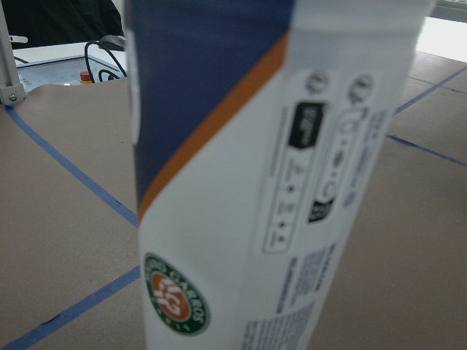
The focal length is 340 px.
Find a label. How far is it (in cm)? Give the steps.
Location: (179, 304)
Edges: (144, 261), (201, 332)
Apparent span = sqrt((201 - 144)^2 + (332 - 261)^2) = 91 px
Actual span ≈ 2.8 cm
Depth = focal length * actual span / apparent span = 340 * 2.8 / 91 = 10.5 cm
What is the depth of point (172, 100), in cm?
7.0
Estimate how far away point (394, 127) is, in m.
0.550
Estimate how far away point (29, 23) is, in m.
1.272
